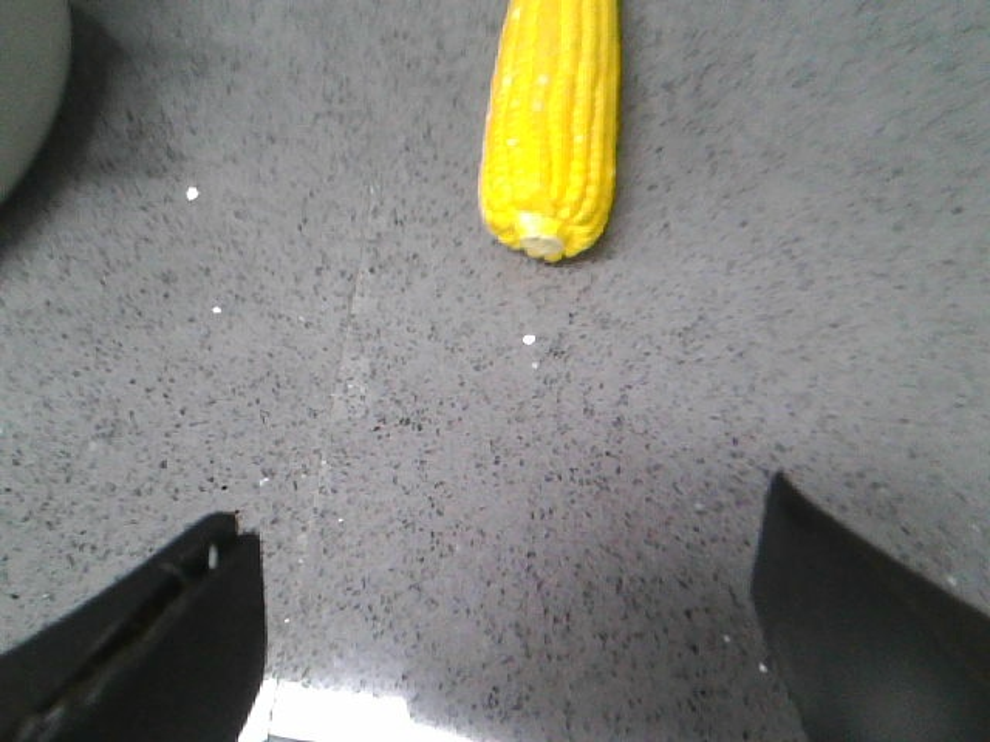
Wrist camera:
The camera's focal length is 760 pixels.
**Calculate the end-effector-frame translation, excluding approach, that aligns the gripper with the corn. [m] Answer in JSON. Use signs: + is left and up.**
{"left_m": -0.018, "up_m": 0.051}

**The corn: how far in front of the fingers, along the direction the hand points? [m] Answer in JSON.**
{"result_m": 0.192}

